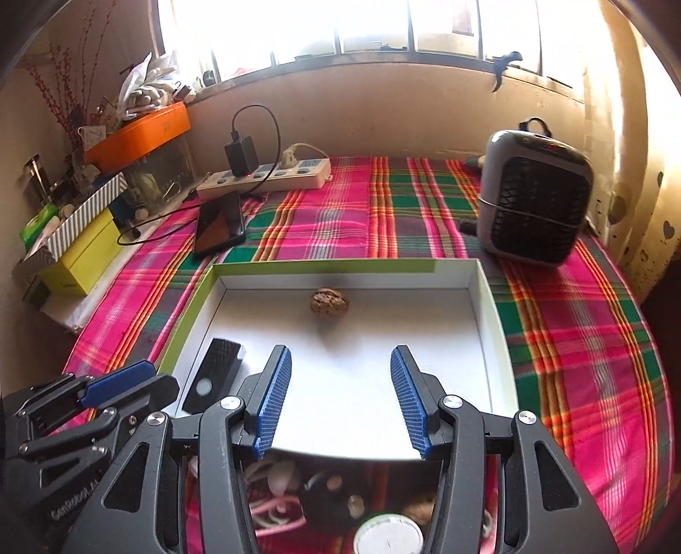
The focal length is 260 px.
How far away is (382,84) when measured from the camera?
1.260ft

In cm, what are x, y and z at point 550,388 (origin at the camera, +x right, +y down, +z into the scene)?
(16.4, 7.9, 14.0)

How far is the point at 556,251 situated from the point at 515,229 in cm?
5.4

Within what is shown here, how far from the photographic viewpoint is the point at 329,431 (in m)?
0.153

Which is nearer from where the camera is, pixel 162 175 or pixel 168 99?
pixel 168 99

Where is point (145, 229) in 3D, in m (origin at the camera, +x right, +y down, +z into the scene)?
(-0.381, -0.112, 0.407)

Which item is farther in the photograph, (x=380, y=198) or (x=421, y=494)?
(x=380, y=198)

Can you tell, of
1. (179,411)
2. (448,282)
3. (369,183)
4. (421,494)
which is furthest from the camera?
(369,183)

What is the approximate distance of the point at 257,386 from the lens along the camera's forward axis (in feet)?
0.287

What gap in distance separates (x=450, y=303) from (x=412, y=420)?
14.9 cm

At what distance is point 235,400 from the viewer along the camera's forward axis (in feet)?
0.256

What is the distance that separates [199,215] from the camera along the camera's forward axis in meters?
0.370

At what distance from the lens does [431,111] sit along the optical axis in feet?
1.316

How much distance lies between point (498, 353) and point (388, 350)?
8.1 cm

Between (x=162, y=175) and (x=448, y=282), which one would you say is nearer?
(x=448, y=282)

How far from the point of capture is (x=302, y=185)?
389 millimetres

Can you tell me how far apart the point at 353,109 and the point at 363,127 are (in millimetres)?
44

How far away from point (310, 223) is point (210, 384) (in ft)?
0.732

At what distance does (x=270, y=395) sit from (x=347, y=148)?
52.1 cm

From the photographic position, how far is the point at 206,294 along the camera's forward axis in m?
0.221

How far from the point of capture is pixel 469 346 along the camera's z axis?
0.591ft

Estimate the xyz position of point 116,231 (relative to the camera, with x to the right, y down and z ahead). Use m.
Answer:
(-0.434, -0.108, 0.367)

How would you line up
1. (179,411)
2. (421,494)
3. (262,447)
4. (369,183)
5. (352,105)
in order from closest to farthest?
(262,447) < (421,494) < (179,411) < (369,183) < (352,105)
